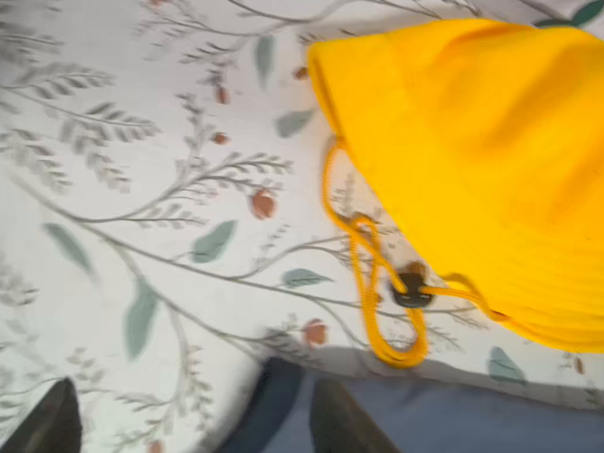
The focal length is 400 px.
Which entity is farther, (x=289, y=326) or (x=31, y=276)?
(x=289, y=326)

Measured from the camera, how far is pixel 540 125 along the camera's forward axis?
0.852 ft

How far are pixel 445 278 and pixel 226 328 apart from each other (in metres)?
0.124

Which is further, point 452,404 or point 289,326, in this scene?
point 452,404

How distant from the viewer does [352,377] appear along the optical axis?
0.242 m

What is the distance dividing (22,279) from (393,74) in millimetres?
220

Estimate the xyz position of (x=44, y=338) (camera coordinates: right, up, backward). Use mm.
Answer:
(-124, -52, -175)

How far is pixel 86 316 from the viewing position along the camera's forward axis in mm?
183

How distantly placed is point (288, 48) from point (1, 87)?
6.13 inches

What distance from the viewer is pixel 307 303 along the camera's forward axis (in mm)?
231

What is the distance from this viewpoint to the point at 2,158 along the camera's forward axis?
16.3 centimetres

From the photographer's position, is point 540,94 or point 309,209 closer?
point 309,209

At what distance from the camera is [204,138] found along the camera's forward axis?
0.676ft

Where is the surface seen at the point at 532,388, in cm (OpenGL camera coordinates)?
(13.1, -8.8, -29.3)

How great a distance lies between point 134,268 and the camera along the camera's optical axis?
192 mm

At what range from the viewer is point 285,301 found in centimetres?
22.6

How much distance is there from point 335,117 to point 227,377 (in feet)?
0.477

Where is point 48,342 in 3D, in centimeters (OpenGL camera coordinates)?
(-12.2, -5.3, -17.6)

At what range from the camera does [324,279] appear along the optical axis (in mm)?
235

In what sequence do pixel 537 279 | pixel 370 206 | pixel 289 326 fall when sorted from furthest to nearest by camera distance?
pixel 537 279, pixel 370 206, pixel 289 326

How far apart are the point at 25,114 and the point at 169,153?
0.244 ft

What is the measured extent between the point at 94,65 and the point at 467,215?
22.0 cm

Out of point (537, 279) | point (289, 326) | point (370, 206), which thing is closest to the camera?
point (289, 326)
